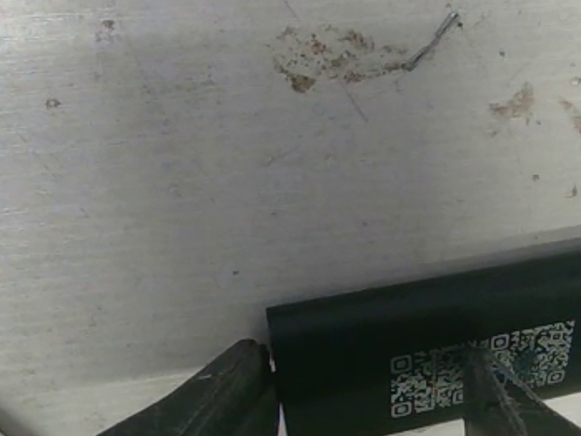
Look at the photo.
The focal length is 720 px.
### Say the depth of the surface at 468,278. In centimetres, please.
about 14.3cm

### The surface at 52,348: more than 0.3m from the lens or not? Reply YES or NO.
NO

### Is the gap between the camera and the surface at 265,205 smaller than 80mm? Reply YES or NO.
NO

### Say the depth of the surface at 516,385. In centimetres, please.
about 11.0cm

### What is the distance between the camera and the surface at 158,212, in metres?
about 0.133m

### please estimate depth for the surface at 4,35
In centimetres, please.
about 11.3cm

